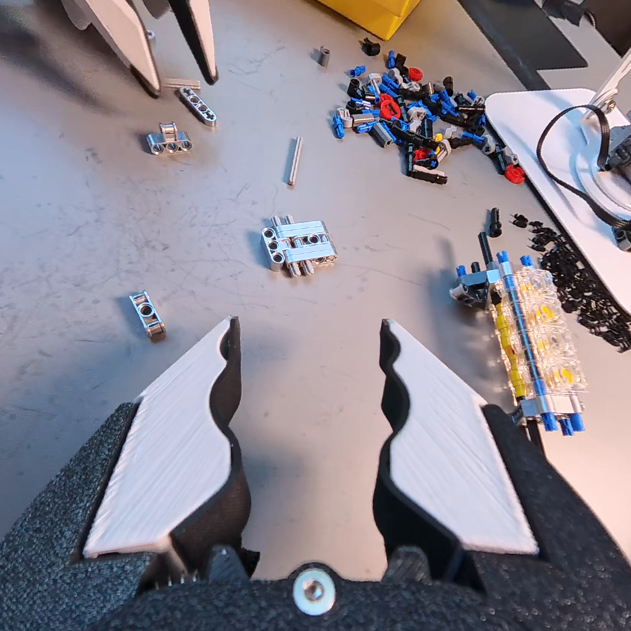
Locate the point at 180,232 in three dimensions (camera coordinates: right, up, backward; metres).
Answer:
(-0.072, 0.042, -0.200)

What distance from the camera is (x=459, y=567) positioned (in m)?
0.058

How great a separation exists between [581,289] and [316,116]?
217mm

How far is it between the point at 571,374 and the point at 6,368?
246 millimetres

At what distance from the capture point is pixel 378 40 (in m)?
0.335

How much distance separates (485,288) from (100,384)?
20.7 centimetres

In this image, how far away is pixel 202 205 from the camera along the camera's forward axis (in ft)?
0.697

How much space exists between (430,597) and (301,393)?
0.423 ft

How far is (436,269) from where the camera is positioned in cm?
23.2

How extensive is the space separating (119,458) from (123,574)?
2.6cm

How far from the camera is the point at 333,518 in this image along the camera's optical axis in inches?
5.86

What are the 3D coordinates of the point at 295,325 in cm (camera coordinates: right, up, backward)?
(-1.0, -0.7, -19.0)

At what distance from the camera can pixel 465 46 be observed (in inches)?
14.43

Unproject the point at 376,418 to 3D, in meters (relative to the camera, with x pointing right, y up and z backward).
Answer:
(0.031, -0.053, -0.176)

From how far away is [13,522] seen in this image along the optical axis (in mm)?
123

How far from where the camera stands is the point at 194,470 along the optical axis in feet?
0.232

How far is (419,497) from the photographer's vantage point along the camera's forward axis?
6.5cm
